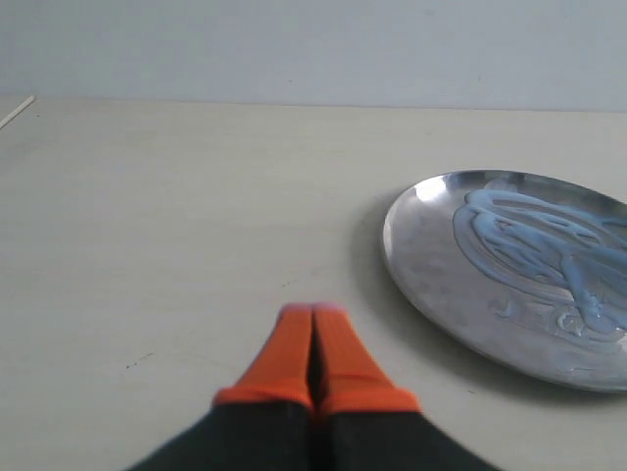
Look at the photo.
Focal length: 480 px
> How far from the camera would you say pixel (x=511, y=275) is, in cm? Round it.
38 centimeters
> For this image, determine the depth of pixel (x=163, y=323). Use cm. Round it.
34 centimeters
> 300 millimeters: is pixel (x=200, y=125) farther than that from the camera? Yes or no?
Yes
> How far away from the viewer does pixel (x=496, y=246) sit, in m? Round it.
0.41 meters
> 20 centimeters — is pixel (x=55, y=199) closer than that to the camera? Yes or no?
No
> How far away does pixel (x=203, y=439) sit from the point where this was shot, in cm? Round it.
6 centimeters
